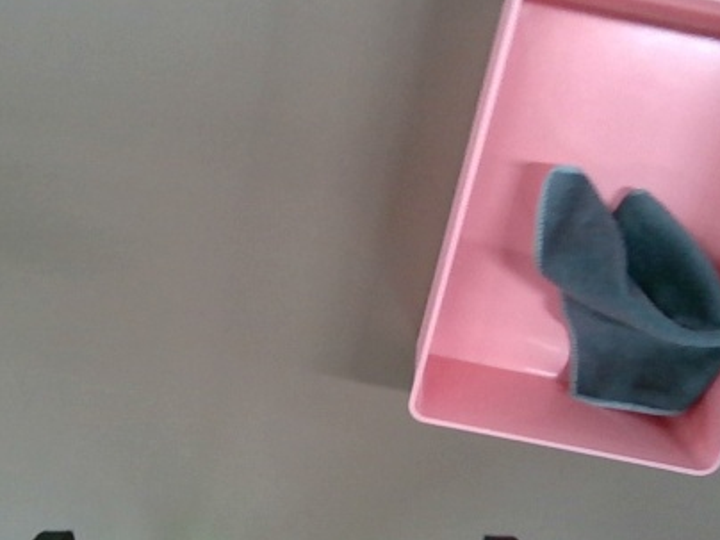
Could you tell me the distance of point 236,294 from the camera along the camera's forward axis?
599mm

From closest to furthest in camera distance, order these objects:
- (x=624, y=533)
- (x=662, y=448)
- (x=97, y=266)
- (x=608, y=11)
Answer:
1. (x=608, y=11)
2. (x=662, y=448)
3. (x=97, y=266)
4. (x=624, y=533)

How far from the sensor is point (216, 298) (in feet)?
1.970

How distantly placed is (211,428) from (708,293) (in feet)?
1.451

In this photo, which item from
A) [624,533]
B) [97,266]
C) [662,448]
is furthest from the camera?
[624,533]

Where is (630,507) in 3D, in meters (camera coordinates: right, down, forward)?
(0.257, 0.227, 0.657)

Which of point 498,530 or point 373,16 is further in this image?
point 498,530

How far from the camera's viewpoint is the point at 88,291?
0.602 meters

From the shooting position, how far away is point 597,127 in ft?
1.790

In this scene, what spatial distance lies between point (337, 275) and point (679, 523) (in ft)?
1.346

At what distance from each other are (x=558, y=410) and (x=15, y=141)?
1.640 feet

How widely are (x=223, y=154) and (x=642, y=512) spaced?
0.511 m

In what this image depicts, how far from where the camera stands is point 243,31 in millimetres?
528

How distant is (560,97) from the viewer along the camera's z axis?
1.767 feet

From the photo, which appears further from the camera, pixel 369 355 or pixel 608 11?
pixel 369 355

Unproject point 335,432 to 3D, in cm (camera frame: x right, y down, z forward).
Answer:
(-2.3, 15.2, 64.1)

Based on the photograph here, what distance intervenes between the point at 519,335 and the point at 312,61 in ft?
0.945

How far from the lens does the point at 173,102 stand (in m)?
0.547

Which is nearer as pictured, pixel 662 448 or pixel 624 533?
pixel 662 448

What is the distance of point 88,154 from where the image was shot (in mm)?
562

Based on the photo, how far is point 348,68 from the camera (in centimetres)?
53.5

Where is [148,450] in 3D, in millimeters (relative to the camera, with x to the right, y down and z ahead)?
(-206, 175, 655)

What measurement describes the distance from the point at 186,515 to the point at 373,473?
198mm
